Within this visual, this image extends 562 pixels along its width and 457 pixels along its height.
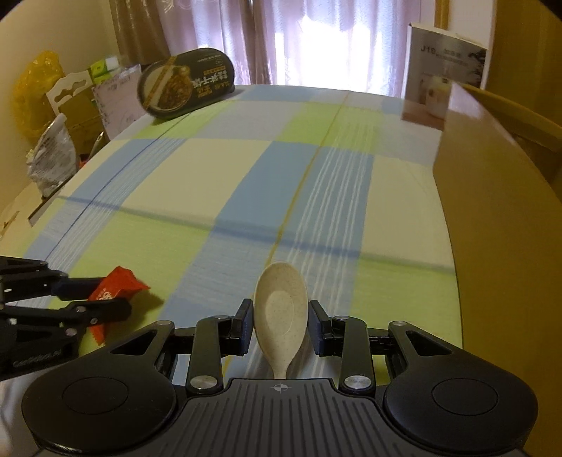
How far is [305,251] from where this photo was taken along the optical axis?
231mm

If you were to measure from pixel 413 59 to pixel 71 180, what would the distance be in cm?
62.9

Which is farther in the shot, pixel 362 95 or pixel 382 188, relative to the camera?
pixel 362 95

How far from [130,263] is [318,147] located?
275 mm

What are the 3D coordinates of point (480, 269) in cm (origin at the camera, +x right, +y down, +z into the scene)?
(14.9, 1.9, 15.2)

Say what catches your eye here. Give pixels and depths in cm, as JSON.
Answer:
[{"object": "spoon", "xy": [281, 312], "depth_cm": 14.0}, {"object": "candy packet", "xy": [116, 285], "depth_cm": 17.9}]

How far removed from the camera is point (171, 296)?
0.209 metres

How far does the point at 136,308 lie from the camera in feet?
0.663

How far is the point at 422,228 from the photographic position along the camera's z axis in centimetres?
23.6

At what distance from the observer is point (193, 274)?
0.728 feet

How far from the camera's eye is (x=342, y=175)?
297 millimetres

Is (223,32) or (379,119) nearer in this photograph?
(379,119)

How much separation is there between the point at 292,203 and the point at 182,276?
5.22 inches

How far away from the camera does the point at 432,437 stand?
35mm

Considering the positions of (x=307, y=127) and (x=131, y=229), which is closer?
(x=131, y=229)

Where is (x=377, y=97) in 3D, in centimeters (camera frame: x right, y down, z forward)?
(21.3, -31.5, 47.8)

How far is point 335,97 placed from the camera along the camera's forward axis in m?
0.476

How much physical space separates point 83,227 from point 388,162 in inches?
16.19
